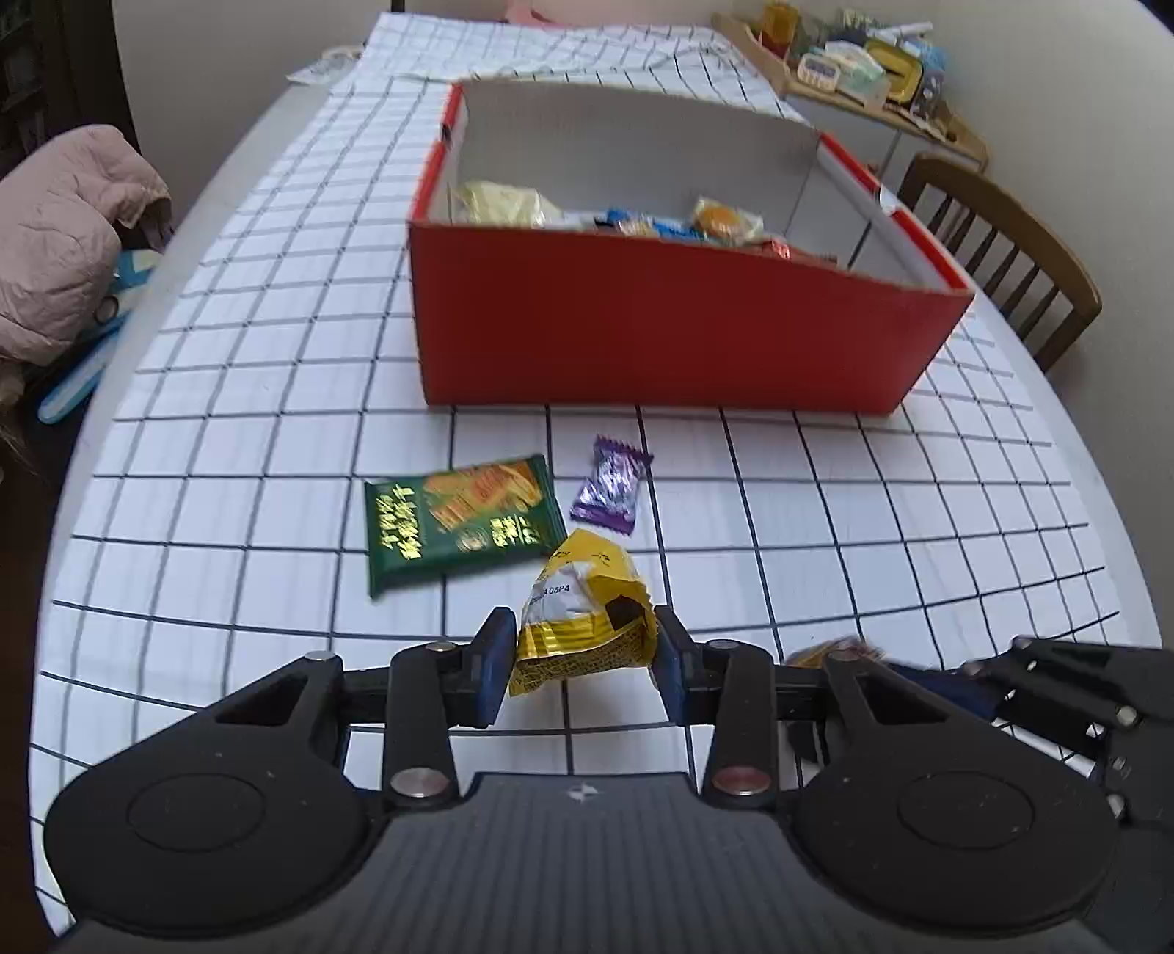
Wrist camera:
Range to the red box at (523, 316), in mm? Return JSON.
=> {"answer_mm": 222}
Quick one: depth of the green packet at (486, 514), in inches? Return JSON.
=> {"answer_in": 9.0}
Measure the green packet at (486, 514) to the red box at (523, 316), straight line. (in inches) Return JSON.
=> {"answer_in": 3.3}
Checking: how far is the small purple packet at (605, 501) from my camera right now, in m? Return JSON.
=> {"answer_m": 0.244}
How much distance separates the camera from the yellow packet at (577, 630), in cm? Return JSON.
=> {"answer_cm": 13.6}
